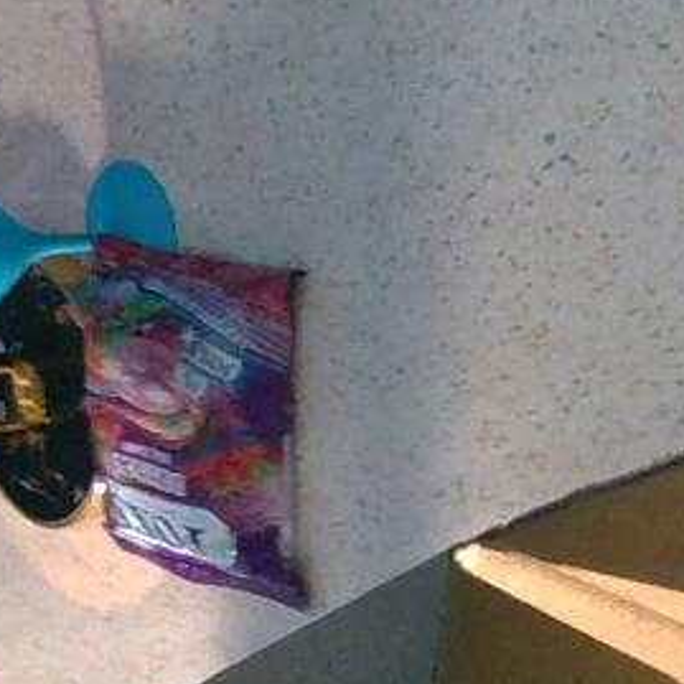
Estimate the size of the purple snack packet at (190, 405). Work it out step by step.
True span ≈ 15.3 cm
Endpoints: (187, 256), (195, 578)
Span in pixels = √((195 − 187)² + (578 − 256)²) = 322 px
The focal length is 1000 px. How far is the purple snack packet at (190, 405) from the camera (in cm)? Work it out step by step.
Depth = focal length × true span ÷ span in pixels = 1000 × 15.3 ÷ 322 = 47.5 cm
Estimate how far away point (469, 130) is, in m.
0.356
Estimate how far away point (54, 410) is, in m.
0.534
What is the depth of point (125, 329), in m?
0.455
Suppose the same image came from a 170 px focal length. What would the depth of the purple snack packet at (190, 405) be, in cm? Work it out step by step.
Depth = focal length × true span ÷ span in pixels = 170 × 15.3 ÷ 322 = 8.1 cm
